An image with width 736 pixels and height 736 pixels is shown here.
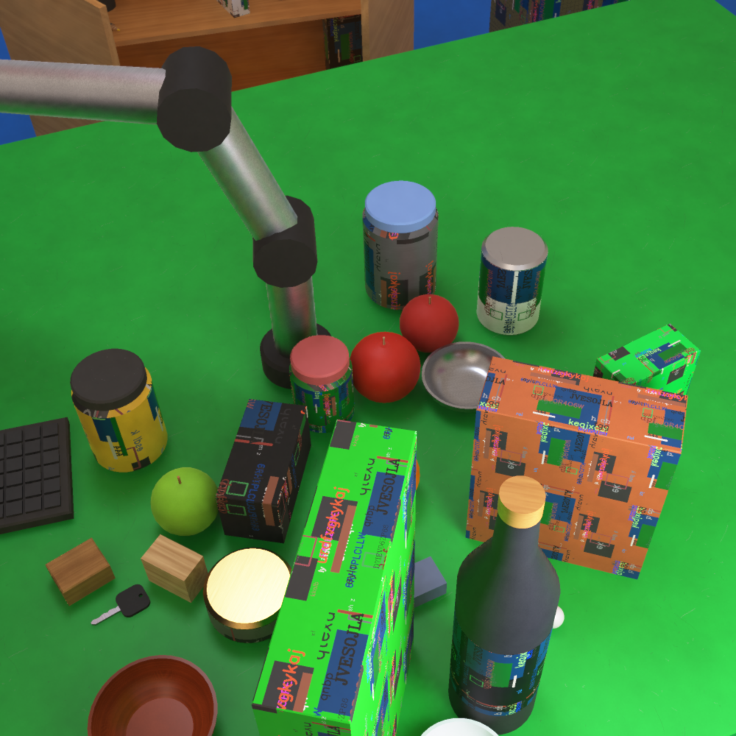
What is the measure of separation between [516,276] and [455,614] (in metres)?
0.449

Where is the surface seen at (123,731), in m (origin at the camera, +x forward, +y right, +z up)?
(0.832, -0.210, -0.312)

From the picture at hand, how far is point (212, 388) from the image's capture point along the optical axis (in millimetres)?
1101

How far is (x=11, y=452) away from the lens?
1.026 m

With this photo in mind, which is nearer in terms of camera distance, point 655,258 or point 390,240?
point 390,240

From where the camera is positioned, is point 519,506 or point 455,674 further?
point 455,674

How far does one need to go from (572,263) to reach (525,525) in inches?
26.01

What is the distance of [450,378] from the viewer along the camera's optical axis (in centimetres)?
109.7

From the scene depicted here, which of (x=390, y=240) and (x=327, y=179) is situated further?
(x=327, y=179)

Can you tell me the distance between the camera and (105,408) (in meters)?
0.947

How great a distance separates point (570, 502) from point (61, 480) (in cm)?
51.7

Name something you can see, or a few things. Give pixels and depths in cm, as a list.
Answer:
- can (511, 280): 107.6 cm
- jar (118, 410): 95.4 cm

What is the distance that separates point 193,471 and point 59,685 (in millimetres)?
227

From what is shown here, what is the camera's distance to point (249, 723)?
2.755 feet

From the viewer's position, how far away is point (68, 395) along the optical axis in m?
1.101

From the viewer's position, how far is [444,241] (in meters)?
1.263

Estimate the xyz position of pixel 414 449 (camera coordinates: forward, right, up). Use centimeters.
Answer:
(65.4, 3.1, -5.5)

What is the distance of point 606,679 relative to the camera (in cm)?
85.7
